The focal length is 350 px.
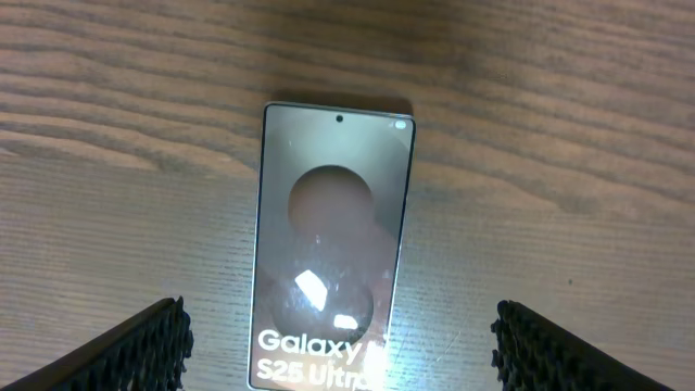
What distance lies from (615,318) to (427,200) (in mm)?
135

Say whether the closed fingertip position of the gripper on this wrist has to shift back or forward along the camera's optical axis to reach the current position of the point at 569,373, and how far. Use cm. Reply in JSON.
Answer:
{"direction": "back", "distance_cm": 2.6}

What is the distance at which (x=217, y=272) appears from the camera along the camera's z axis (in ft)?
0.65

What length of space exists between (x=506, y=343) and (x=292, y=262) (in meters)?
0.12

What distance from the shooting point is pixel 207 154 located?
0.19m

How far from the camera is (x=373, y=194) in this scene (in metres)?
0.18

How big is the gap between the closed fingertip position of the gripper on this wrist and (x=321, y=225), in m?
0.09

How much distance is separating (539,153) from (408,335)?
0.12 m

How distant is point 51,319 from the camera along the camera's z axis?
0.662ft

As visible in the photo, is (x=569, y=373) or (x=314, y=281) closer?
(x=569, y=373)

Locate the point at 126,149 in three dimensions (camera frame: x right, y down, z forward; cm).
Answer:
(-11.9, -2.5, 18.6)

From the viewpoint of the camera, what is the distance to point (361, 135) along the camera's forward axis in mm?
178

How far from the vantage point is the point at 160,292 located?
200 mm

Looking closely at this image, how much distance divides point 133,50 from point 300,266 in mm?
140

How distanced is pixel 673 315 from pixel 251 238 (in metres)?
0.25

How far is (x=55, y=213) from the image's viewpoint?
0.19 m

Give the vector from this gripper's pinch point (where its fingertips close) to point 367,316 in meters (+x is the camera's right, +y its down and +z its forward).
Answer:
(0.010, 0.032, 0.099)

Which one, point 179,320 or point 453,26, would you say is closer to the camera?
point 179,320

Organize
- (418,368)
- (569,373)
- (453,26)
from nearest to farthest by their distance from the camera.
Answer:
(569,373) < (453,26) < (418,368)

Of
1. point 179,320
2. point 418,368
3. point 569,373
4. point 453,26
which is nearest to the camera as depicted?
point 569,373

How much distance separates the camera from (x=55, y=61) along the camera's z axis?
17.8 centimetres

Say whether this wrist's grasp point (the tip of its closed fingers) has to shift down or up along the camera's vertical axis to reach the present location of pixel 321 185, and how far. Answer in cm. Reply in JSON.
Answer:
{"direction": "up", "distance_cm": 3.9}

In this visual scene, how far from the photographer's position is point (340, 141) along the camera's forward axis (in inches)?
7.05

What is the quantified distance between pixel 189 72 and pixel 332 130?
0.08 m

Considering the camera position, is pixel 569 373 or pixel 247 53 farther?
pixel 247 53

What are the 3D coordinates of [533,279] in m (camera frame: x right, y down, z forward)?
(0.105, 0.048, 0.201)

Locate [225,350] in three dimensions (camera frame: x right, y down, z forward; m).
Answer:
(-0.074, 0.091, 0.206)
